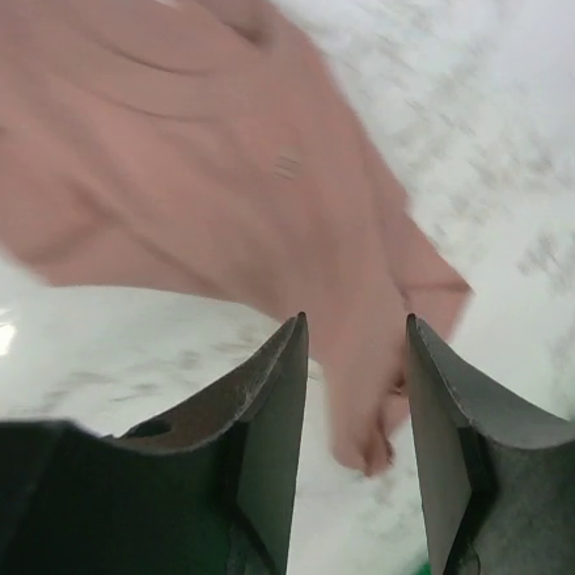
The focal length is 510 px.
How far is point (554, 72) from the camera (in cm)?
44.2
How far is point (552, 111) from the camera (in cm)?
44.7
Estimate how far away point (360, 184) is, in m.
0.368
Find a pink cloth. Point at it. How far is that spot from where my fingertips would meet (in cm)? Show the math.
Where the fingertips would meet: pixel (355, 333), depth: about 14.9 cm
Pink cloth: pixel (149, 132), depth: about 29.6 cm
Forward = object depth - fingertip depth = 29.6 - 14.9 = 14.7 cm
Right of the fingertips: about -12.1 cm
Down from the fingertips: about -9.6 cm
Distance = sqrt(forward^2 + right^2 + down^2) = sqrt(14.7^2 + (-12.1)^2 + (-9.6)^2) = 21.3 cm
